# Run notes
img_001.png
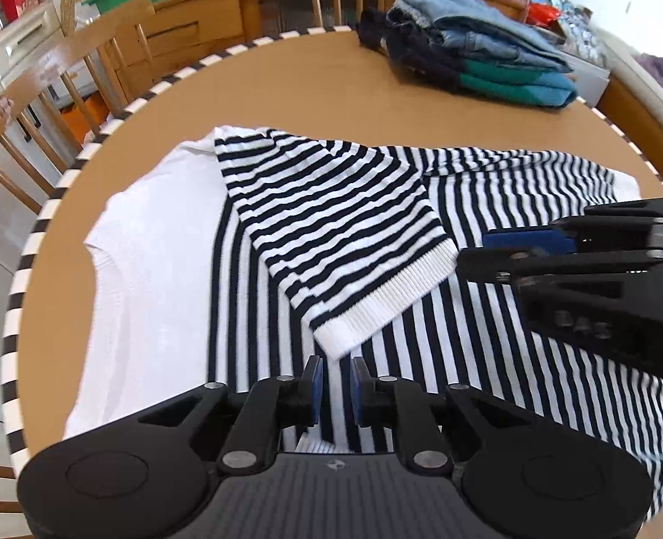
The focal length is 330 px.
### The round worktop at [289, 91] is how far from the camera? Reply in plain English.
Roughly 325 millimeters from the viewpoint.

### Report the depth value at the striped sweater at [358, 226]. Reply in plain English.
It's 222 millimeters away.

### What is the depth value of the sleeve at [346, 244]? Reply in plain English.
About 215 millimeters.

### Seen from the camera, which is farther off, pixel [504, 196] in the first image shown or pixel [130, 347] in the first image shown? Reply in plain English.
Pixel [504, 196] in the first image shown is the more distant one.

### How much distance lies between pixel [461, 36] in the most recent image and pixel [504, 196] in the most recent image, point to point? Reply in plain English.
Close to 217 millimeters.

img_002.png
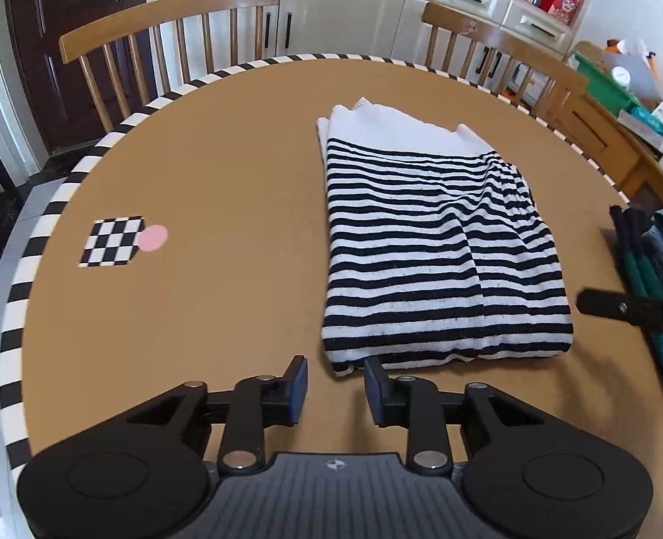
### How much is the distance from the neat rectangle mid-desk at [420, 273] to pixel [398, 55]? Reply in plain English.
Just about 1152 millimeters.

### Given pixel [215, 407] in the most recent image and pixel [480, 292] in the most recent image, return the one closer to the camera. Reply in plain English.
Pixel [215, 407] in the most recent image, by the look of it.

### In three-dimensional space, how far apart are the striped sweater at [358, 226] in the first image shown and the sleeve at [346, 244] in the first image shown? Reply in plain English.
16 millimeters or so.

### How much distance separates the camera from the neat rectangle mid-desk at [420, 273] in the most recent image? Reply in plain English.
Roughly 212 millimeters.

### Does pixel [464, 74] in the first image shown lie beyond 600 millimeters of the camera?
Nope.

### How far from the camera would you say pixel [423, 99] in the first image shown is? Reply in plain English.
322 millimeters.

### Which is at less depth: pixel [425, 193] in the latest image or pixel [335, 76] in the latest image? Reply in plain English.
I'd say pixel [425, 193] in the latest image.

